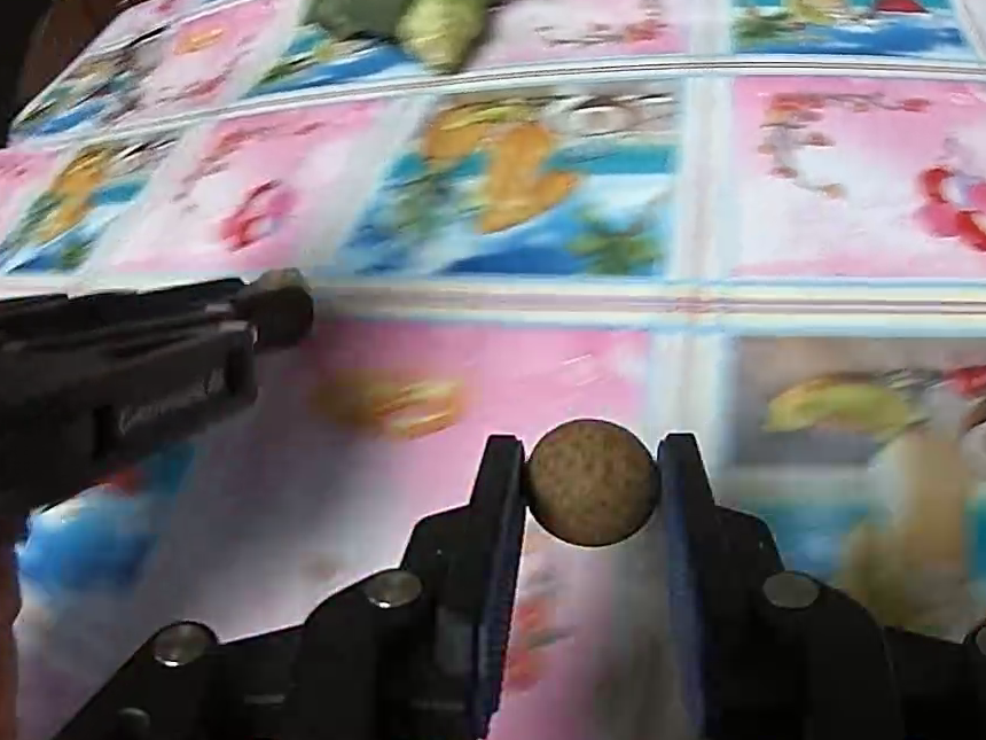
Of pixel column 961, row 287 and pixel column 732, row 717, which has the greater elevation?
Pixel column 732, row 717
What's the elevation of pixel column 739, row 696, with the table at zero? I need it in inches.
Approximately 3.0 inches
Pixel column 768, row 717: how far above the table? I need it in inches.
Approximately 2.9 inches
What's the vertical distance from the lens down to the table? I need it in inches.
Approximately 6.1 inches
